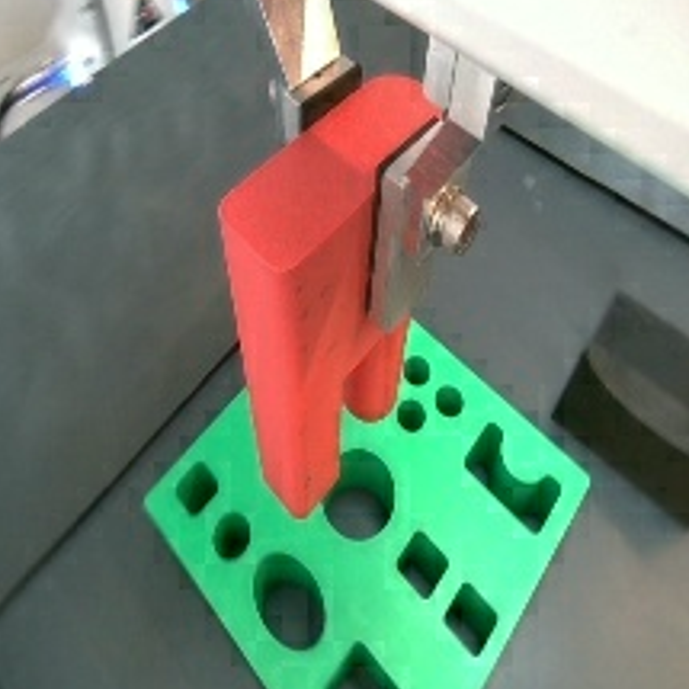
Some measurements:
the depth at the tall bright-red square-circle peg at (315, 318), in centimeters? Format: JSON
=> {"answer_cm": 12.8}
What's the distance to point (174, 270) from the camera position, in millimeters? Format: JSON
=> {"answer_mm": 438}
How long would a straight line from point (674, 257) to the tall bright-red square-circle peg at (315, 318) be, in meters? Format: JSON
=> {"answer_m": 0.531}
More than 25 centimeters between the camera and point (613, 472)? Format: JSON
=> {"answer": true}
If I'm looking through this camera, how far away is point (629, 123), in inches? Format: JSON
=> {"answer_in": 2.6}
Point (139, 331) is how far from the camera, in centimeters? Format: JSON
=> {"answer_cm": 42.1}
